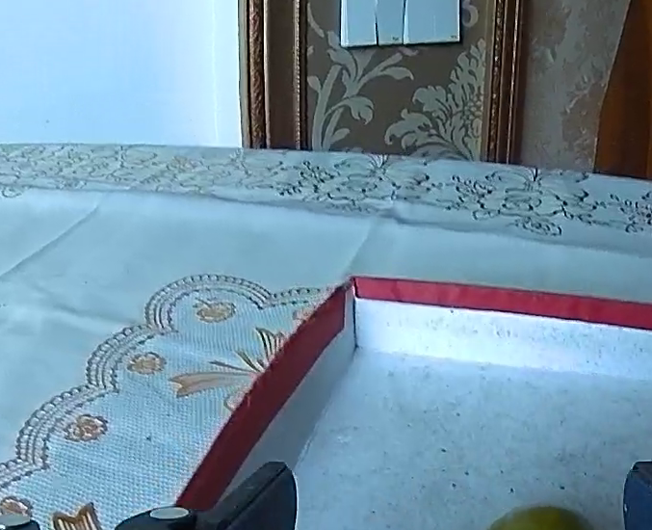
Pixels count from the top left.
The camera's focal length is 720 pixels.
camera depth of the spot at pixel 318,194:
51.4 centimetres
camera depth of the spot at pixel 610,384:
28.1 centimetres
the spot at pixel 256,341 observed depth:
33.5 centimetres
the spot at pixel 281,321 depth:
35.1 centimetres
